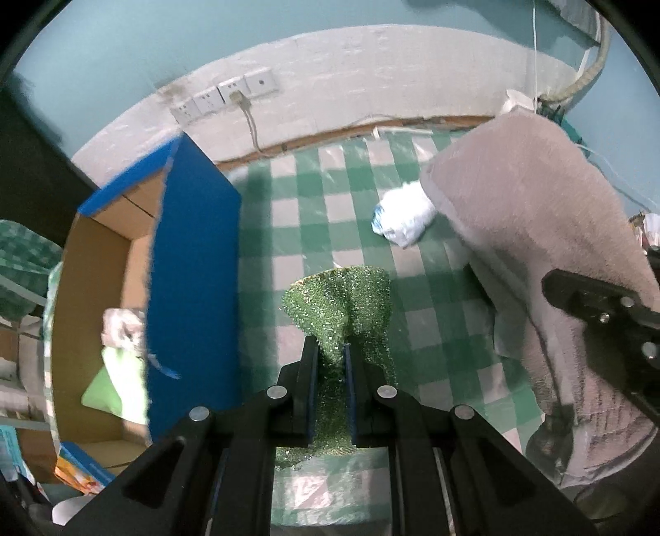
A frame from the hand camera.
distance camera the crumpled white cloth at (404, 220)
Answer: approximately 21.4 cm
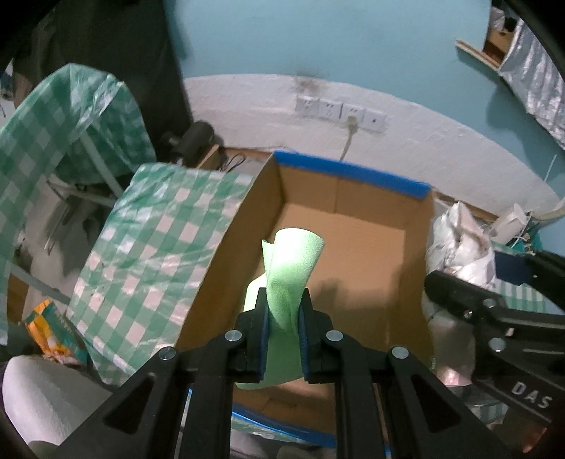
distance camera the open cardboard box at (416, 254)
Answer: approximately 24.5 cm
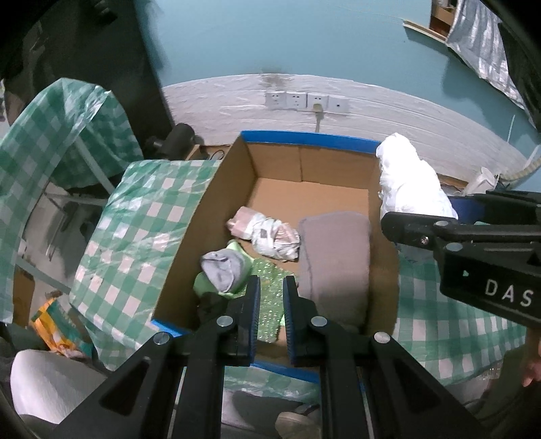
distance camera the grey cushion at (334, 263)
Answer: approximately 25.6 cm
